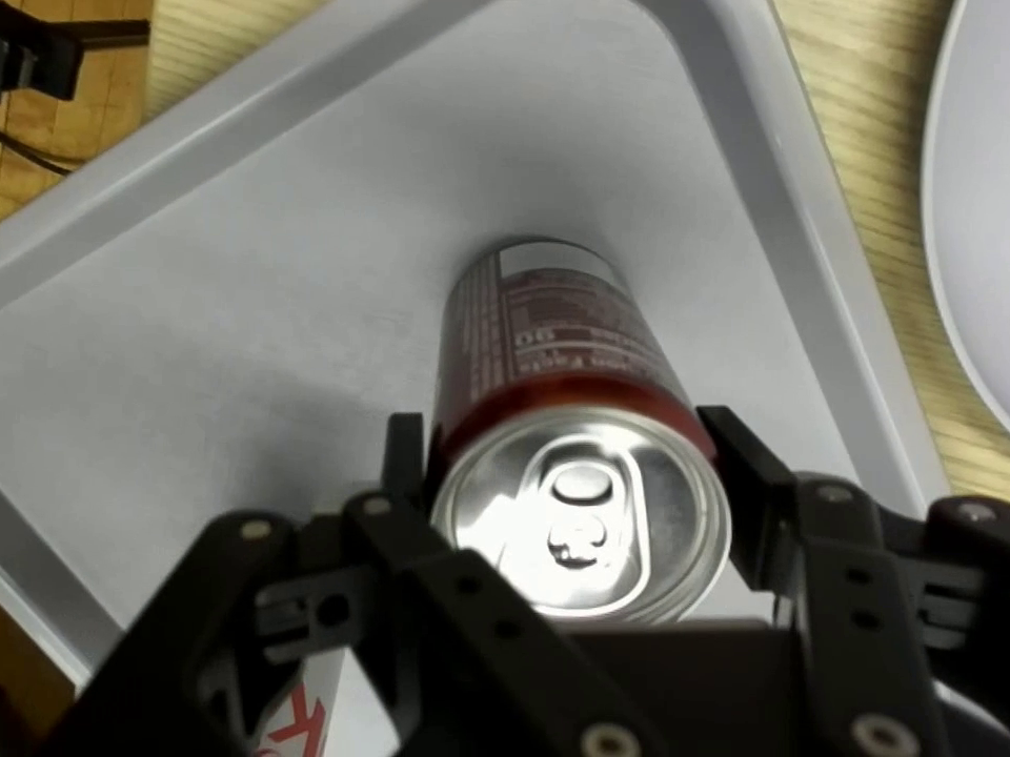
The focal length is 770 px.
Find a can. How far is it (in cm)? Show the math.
Location: (577, 490)
Edges: (432, 431), (705, 431)
Size in pixels = 705 - 432 = 273 px
True size ≈ 5.0 cm
Distance = focal length · true size / size in pixels = 770 · 5.0 / 273 = 14.1 cm
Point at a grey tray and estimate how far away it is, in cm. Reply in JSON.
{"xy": [138, 371], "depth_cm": 25.4}
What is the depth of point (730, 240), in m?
0.218
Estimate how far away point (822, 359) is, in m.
0.225
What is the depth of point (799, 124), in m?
0.190
